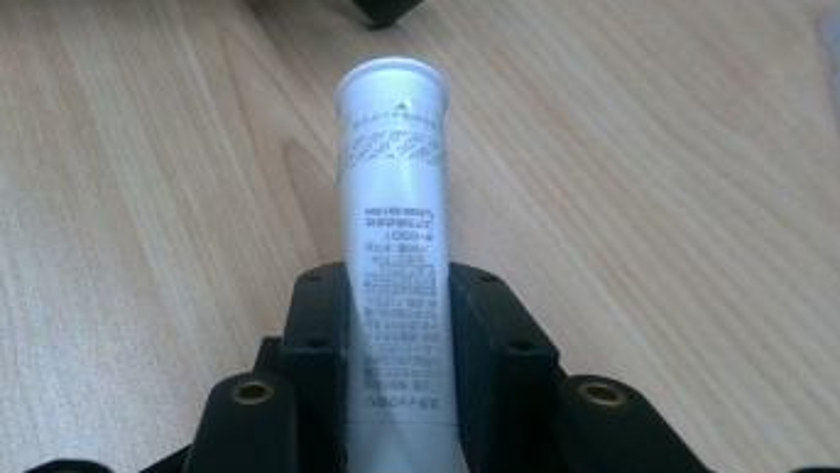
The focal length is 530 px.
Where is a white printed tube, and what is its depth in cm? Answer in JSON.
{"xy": [400, 273], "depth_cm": 9.5}
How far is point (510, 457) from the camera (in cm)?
7.8
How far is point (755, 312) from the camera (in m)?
0.136
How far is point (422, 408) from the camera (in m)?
0.088
